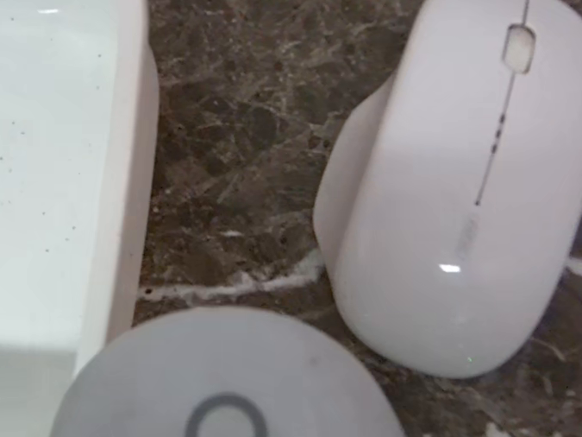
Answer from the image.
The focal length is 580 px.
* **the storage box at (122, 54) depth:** 12.7 centimeters
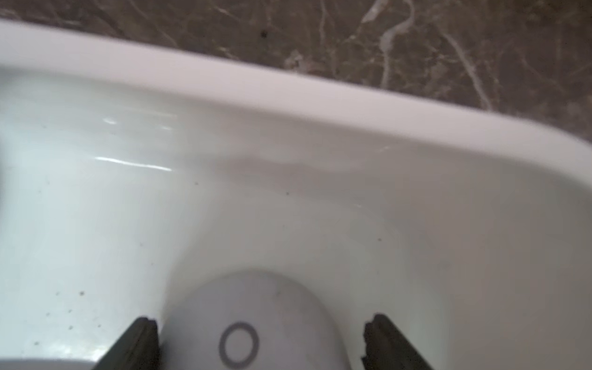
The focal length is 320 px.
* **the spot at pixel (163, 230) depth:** 10.3 centimeters
